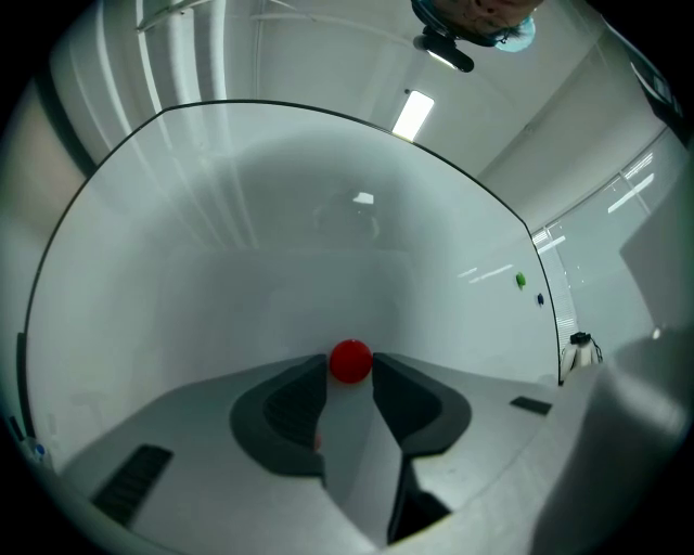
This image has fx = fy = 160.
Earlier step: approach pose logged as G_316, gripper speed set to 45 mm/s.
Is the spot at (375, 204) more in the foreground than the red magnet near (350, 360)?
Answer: no
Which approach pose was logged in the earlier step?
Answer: The logged approach pose was G_316.
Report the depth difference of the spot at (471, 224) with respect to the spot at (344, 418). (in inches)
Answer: around 5.4in
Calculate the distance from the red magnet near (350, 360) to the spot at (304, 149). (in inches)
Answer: around 9.7in
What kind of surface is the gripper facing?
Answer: A glossy white board
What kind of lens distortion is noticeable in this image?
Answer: Fisheye distortion
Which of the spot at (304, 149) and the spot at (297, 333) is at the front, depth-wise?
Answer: the spot at (297, 333)
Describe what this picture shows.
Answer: A wide-angle view shows a gripper with dark fingers at a round red object in front of a shiny white board, with small green and dark blue pieces off to the right.
